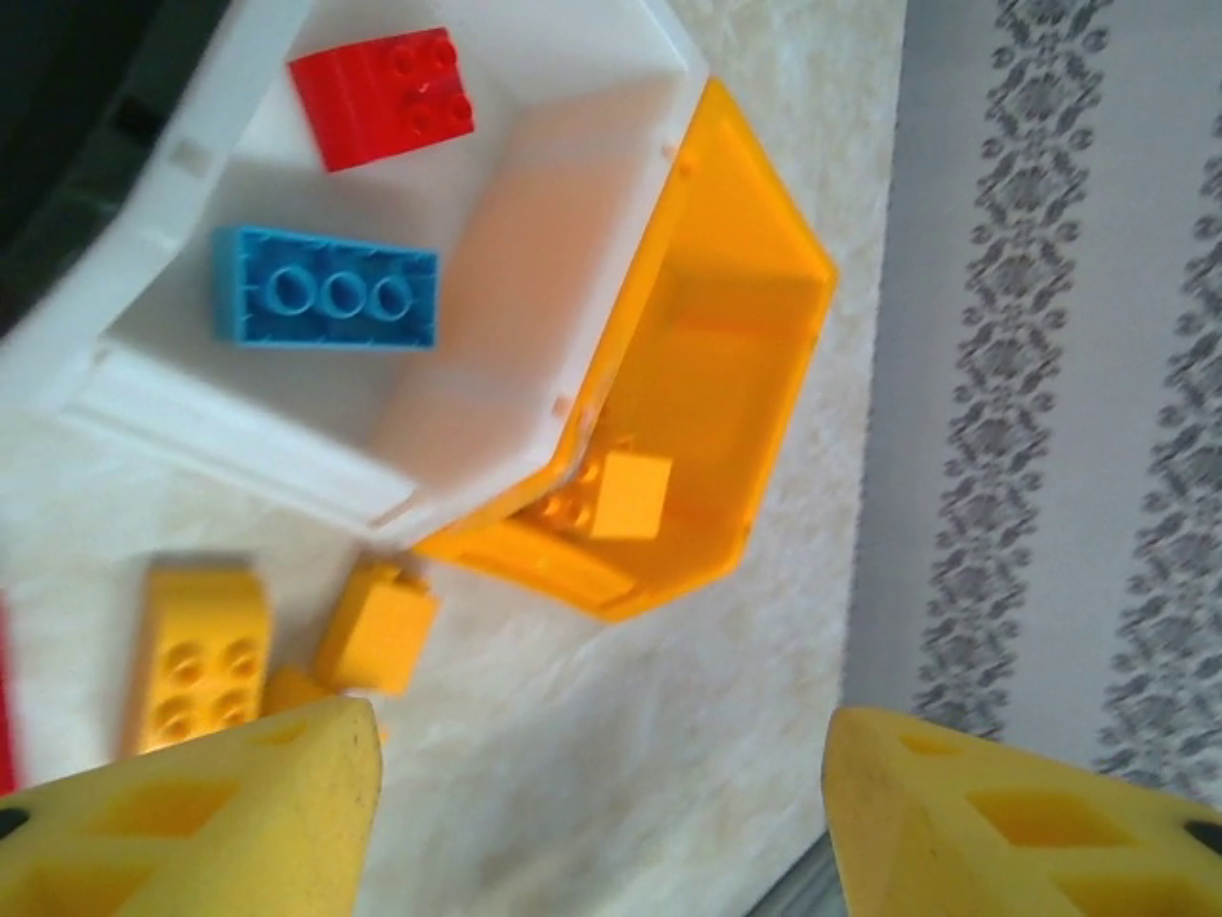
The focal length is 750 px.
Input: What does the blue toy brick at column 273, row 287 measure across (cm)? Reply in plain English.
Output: A grasp on the blue toy brick at column 273, row 287 requires a jaw opening of about 3.1 cm.
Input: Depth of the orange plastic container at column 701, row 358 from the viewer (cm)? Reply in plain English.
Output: Relative to the camera, the orange plastic container at column 701, row 358 sits at a depth of 34.7 cm.
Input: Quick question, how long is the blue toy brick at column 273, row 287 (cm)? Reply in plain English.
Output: Lengthwise, the blue toy brick at column 273, row 287 comes in at around 6.5 cm.
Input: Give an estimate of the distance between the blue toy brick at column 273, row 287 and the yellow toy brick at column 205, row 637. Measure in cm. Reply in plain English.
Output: The distance of the blue toy brick at column 273, row 287 from the yellow toy brick at column 205, row 637 is about 10.2 cm.
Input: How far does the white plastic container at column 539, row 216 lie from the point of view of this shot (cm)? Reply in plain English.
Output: Measured from the camera, the white plastic container at column 539, row 216 is 25.4 cm away.
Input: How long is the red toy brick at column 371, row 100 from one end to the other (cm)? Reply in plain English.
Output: In real life, the red toy brick at column 371, row 100 is about 4.9 cm long.
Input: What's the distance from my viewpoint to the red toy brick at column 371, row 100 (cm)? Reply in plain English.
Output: The distance between the lens and the red toy brick at column 371, row 100 is 22.4 cm.
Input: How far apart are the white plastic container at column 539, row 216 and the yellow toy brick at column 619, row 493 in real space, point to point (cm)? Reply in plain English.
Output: The direct distance between the white plastic container at column 539, row 216 and the yellow toy brick at column 619, row 493 works out to 10.1 cm.
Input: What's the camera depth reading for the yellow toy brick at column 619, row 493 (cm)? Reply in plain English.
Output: The estimated depth of the yellow toy brick at column 619, row 493 from the camera is 27.7 cm.
